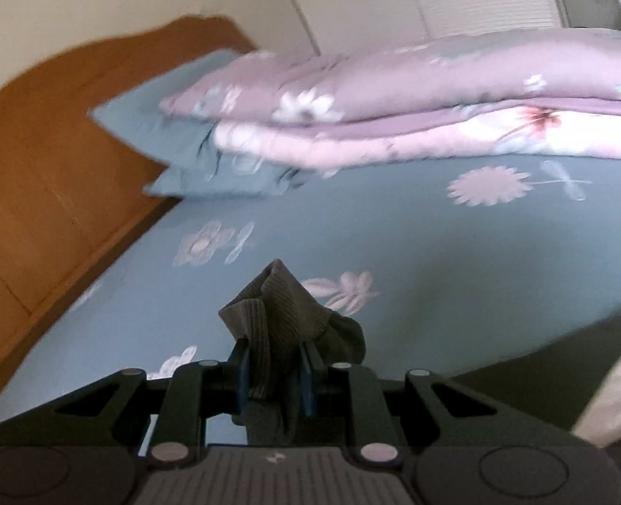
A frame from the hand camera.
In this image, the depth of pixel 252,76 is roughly 83.9 cm.
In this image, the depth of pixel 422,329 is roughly 37.7 cm.
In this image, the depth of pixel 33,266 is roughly 71.8 cm.
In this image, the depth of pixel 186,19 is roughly 121.8 cm.
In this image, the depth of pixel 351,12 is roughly 185.2 cm.
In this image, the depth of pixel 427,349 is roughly 35.5 cm.
